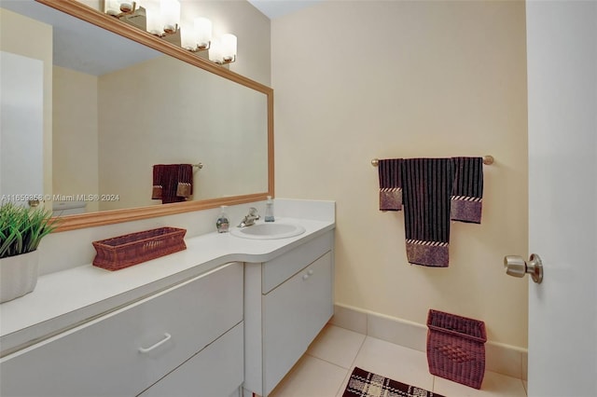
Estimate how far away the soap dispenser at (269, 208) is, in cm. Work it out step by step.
Edges: (269, 195), (269, 222)
Physical span: about 18.5 cm
Span in the image = 222 - 195 = 27 px
Focal length: about 260 px
Depth = focal length * physical span / span in the image = 260 * 18.5 / 27 = 178.1 cm
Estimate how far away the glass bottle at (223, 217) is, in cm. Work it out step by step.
Edges: (222, 205), (222, 232)
Physical span: about 15.9 cm
Span in the image = 232 - 205 = 27 px
Depth = focal length * physical span / span in the image = 260 * 15.9 / 27 = 153.1 cm
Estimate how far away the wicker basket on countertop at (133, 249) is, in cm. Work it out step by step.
Edges: (93, 258), (184, 238)
Physical span: about 35.6 cm
Span in the image = sqrt((184 - 93)^2 + (258 - 238)^2) = 93 px
Depth = focal length * physical span / span in the image = 260 * 35.6 / 93 = 99.5 cm
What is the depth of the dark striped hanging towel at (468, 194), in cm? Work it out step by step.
Edges: (468, 157), (466, 222)
Physical span: about 33.4 cm
Span in the image = sqrt((468 - 466)^2 + (222 - 157)^2) = 65 px
Depth = focal length * physical span / span in the image = 260 * 33.4 / 65 = 133.6 cm
